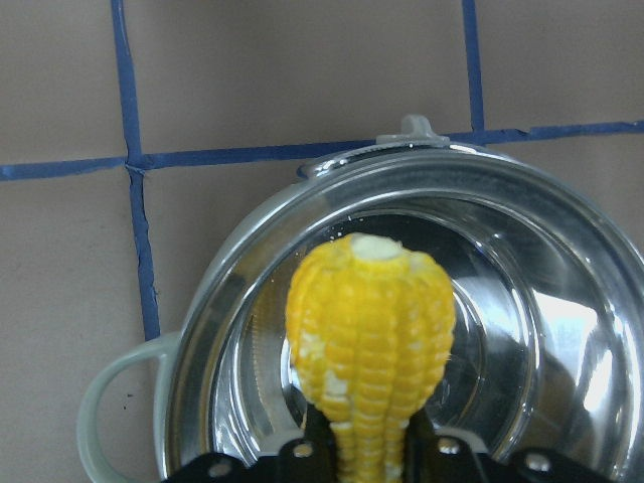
Give me the depth of pixel (1, 72). Report lengths in cm. A rough figure will do. Just the number. 29
Of the two, pixel (119, 156) and pixel (337, 297), which is closest to the camera? pixel (337, 297)
Which would the camera see as farther away: pixel (618, 242) or pixel (187, 149)? pixel (187, 149)
Give me the depth of pixel (321, 138). Report lengths in cm. A rough figure will do. Just the number. 32
the depth at pixel (12, 61)? Report lengths in cm. A rough figure will do. Just the number. 29
I'd like to know the distance between pixel (1, 72) and pixel (321, 138). Report lengths in cm. A rough figure will do. Just the number. 21
